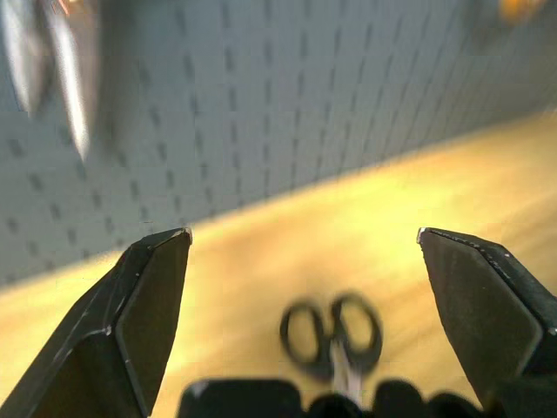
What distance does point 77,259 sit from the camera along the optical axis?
266mm

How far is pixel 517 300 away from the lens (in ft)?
0.216

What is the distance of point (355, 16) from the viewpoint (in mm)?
226

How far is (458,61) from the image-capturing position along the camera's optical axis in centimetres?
30.0

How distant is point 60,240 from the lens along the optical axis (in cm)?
25.0

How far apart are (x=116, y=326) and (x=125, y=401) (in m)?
0.016

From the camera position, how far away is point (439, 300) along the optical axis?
0.314 feet

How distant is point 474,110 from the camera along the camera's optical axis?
1.196 ft

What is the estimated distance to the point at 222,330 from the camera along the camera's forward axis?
8.83 inches

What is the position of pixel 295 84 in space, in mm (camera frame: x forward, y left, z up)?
(244, -12, 90)

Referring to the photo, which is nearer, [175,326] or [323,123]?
[175,326]

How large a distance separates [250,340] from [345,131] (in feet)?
0.626

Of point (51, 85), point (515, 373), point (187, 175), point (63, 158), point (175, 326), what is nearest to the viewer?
point (515, 373)

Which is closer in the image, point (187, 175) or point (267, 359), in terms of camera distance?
point (267, 359)

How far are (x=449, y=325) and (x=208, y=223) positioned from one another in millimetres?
222

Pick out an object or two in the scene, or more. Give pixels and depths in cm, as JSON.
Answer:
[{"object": "scissors", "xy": [335, 334], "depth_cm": 22.4}]

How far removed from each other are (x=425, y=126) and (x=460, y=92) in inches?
1.78

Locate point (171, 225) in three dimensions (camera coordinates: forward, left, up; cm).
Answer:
(28.8, 9.0, -1.2)
